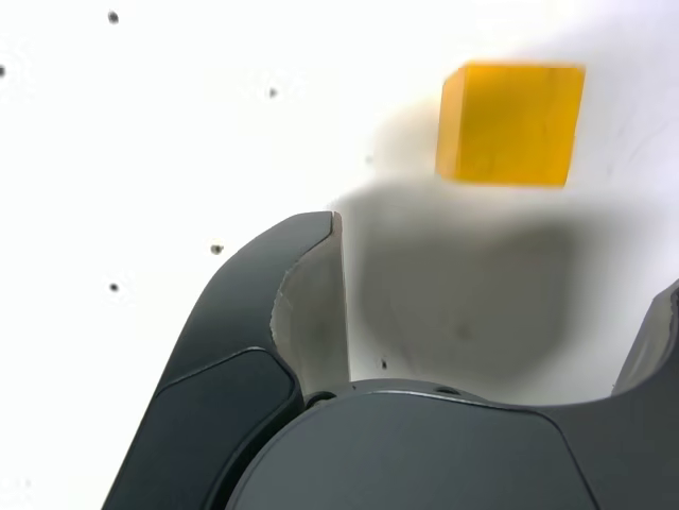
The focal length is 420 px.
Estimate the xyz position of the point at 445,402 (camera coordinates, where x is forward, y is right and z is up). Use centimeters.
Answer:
(6.1, 1.6, -2.2)

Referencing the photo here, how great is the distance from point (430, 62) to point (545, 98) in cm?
5.3

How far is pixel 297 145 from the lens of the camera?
0.185m

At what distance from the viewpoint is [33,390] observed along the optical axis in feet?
0.732

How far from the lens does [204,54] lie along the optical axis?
0.582 feet

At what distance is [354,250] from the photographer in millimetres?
196

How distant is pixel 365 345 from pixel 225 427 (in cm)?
14.9

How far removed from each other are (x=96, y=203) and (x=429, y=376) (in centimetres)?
18.4

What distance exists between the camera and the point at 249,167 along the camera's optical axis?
0.188 metres

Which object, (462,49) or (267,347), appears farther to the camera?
(462,49)

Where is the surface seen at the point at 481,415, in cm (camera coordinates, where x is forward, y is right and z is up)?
(5.8, 2.0, -2.3)

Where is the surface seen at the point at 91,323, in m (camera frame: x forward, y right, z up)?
(0.212, -0.126, -0.035)

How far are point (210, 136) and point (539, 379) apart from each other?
199 millimetres

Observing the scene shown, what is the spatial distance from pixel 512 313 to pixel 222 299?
0.520ft

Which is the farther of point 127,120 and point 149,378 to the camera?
point 149,378

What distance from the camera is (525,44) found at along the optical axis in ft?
0.560

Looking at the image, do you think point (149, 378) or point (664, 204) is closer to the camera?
point (664, 204)

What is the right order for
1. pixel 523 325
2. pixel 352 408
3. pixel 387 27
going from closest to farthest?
pixel 352 408
pixel 387 27
pixel 523 325

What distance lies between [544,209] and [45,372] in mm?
267

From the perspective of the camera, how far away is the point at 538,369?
20.7cm

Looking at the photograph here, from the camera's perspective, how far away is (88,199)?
195 mm

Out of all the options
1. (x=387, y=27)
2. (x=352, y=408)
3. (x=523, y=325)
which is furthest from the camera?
(x=523, y=325)

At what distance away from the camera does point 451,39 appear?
172 mm
